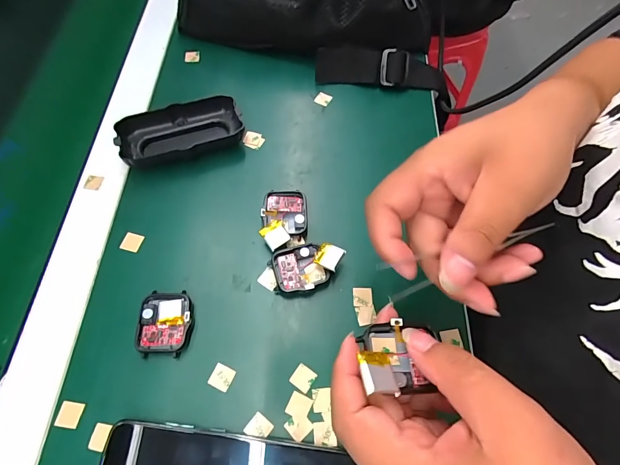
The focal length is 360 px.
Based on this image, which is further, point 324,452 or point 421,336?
point 324,452

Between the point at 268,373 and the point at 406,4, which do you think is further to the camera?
the point at 406,4

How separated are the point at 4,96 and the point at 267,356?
141.3cm

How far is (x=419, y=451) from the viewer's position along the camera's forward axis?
15.2 cm

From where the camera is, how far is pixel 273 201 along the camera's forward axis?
31.6cm

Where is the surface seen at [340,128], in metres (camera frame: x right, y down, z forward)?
(0.031, -0.105, 0.365)

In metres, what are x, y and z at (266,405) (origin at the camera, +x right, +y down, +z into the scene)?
(-0.031, 0.122, 0.253)

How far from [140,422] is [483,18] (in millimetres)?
1034

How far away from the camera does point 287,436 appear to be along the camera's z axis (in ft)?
0.80

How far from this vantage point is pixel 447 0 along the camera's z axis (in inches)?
29.81

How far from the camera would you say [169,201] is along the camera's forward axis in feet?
1.05

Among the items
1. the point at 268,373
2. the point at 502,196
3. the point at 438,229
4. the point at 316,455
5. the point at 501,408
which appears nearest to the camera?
the point at 501,408

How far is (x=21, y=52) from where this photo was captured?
109.5cm

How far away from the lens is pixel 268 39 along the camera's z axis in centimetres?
39.2

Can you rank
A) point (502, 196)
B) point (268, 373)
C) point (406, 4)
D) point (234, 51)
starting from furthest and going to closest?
point (234, 51) → point (406, 4) → point (268, 373) → point (502, 196)

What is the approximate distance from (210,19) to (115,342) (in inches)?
13.10

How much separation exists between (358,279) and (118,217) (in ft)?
0.70

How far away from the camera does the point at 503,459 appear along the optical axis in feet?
0.47

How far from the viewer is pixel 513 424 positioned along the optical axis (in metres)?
0.15

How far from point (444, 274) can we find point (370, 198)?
57 mm

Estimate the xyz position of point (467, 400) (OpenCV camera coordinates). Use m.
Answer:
(0.071, 0.076, 0.162)

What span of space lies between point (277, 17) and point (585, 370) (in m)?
0.40

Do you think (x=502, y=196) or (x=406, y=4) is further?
(x=406, y=4)
